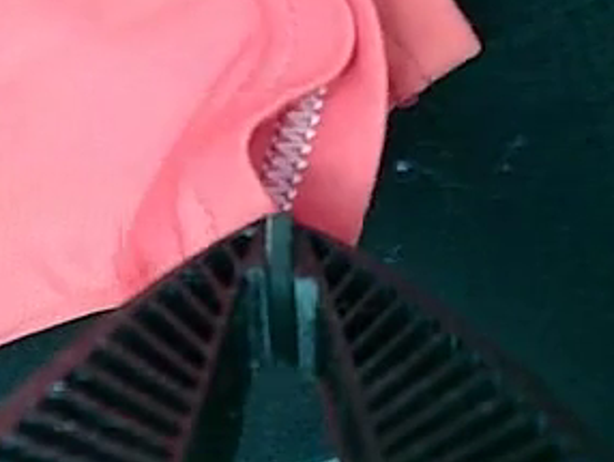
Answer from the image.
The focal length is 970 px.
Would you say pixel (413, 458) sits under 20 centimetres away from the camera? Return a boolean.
True

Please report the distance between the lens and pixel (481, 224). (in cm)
20.8 centimetres.

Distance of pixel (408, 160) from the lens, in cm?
20.1 centimetres.

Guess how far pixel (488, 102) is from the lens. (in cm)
19.1 centimetres.

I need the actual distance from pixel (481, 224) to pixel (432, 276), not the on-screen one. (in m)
0.018 metres.

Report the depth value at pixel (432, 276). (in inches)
8.6 inches.

